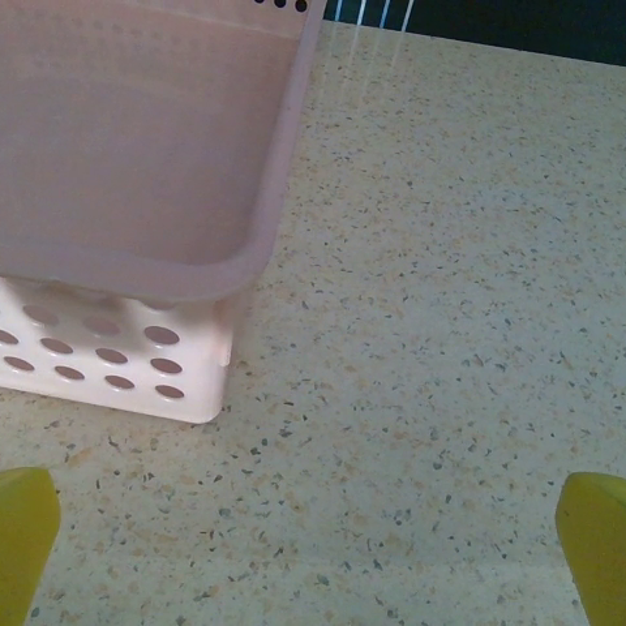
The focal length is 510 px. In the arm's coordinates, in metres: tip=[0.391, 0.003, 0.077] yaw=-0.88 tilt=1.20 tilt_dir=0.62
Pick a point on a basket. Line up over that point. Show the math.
Basket: pixel (77, 196)
Going straight down, the gripper lands at: (266, 586)
Error right in the picture ~ -0.096 m
Error up in the picture ~ 0.154 m
Picture right, in the arm's axes = (cos(yaw), sin(yaw)) = (cos(-0.88), sin(-0.88)) = (0.637, -0.771)
Picture up, in the arm's axes = (-sin(yaw), cos(yaw)) = (0.771, 0.637)
Move = error right * picture right + error up * picture up = -0.096 * (0.637, -0.771) + 0.154 * (0.771, 0.637) = (0.058, 0.172) m
Goal = tip + move = (0.391, 0.003) + (0.058, 0.172) = (0.449, 0.175) m
Length of the move = sqrt(0.058**2 + 0.172**2) = 0.182 m
Lined up before moving (within 0.02 m)? 0.182 >= 0.02, so no
